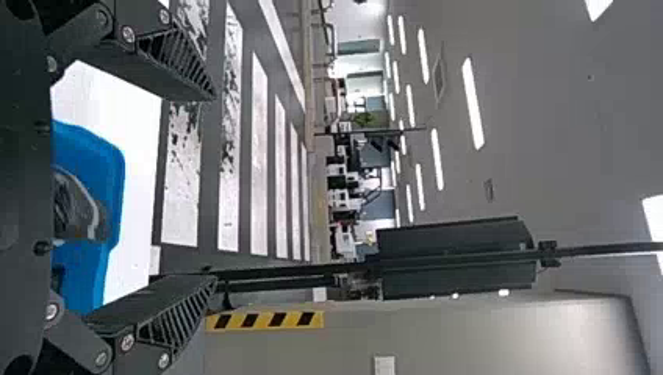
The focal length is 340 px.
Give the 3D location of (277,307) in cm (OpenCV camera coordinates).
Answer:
(-44.6, 91.2, 254.8)

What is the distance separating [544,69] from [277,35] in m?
3.69

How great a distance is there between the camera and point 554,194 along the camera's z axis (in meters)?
2.88

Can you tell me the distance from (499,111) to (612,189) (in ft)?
6.35

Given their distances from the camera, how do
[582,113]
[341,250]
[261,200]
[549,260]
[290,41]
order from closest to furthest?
[549,260] → [582,113] → [261,200] → [290,41] → [341,250]

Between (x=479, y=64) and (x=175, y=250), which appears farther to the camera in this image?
(x=479, y=64)

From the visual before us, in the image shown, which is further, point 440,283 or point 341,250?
point 341,250

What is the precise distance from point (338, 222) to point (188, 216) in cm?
767.9

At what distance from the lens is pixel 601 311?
207.0 centimetres

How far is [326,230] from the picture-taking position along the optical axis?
7602 mm

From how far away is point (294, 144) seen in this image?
5833 mm

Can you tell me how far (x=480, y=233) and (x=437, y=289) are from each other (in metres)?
0.34

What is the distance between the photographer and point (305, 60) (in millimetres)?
7171

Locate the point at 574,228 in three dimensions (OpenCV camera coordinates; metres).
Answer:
(1.852, 0.336, 2.624)

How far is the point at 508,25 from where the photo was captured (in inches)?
138.28

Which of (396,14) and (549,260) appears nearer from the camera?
(549,260)

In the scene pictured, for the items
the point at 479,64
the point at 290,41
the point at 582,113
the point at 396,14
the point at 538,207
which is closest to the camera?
the point at 582,113

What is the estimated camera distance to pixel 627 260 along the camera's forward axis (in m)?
2.09

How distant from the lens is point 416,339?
212.6cm

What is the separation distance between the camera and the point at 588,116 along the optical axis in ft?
7.75

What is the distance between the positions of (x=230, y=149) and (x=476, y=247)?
2162mm

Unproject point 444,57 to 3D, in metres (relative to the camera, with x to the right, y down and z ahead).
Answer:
(1.942, -2.322, 6.083)

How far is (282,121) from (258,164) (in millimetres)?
1429
